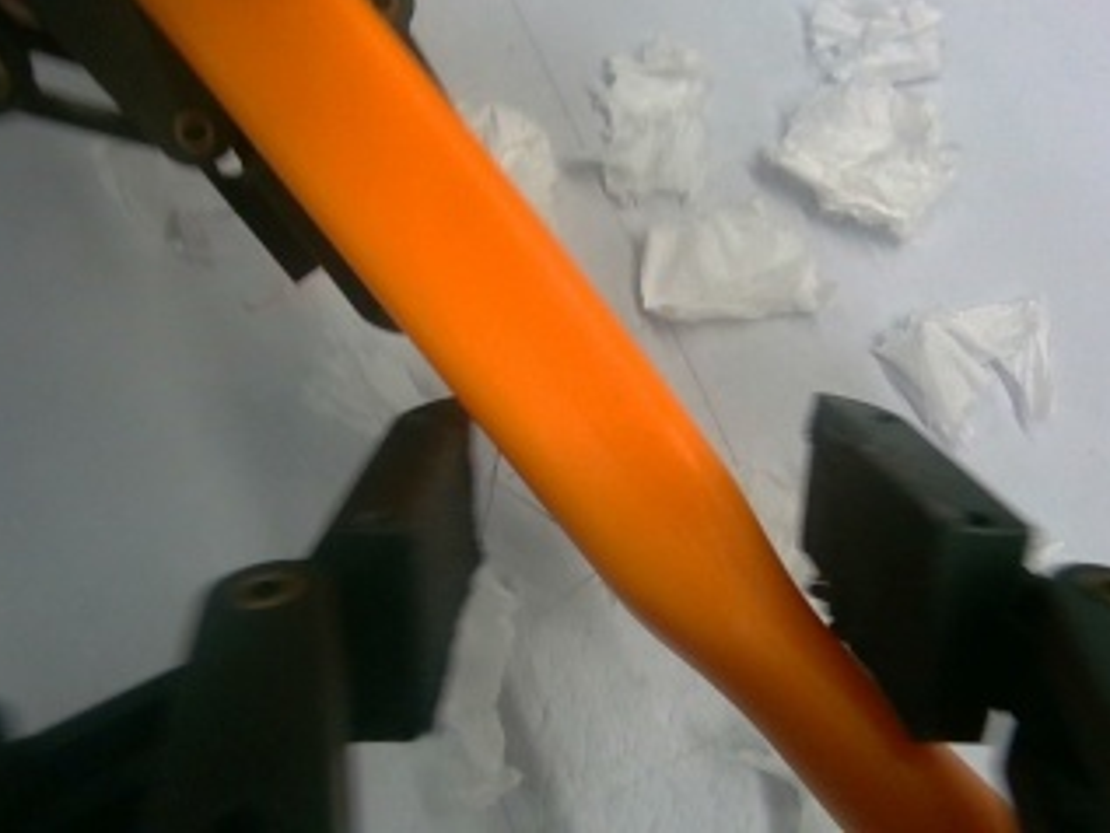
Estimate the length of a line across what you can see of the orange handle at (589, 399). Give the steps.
Physical size ~ 1.7 cm
Opposite edges: (513, 461), (641, 358)
Size in pixels = sqrt((641 - 513)**2 + (461 - 358)**2) = 164 px
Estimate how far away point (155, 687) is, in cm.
6.1
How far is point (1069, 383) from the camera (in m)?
0.240
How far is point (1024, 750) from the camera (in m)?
0.069
